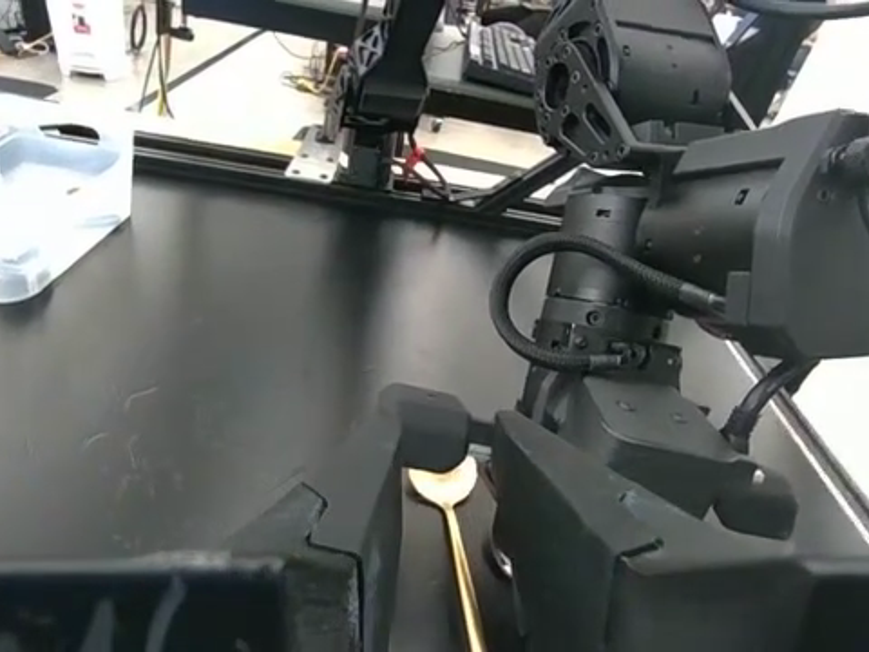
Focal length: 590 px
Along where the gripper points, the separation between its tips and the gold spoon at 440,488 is 0.184 meters.
